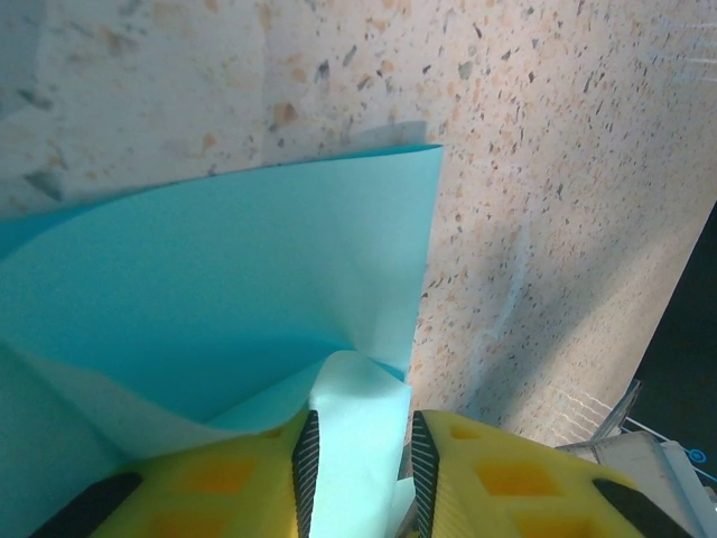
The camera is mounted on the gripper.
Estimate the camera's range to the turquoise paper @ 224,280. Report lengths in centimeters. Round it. ~6 cm
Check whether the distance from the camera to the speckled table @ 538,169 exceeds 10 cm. yes
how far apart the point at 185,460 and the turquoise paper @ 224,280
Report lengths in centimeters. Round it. ~3 cm
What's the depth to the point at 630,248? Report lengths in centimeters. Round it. ~24 cm
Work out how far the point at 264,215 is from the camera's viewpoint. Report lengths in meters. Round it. ~0.06 m
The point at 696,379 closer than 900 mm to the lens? yes
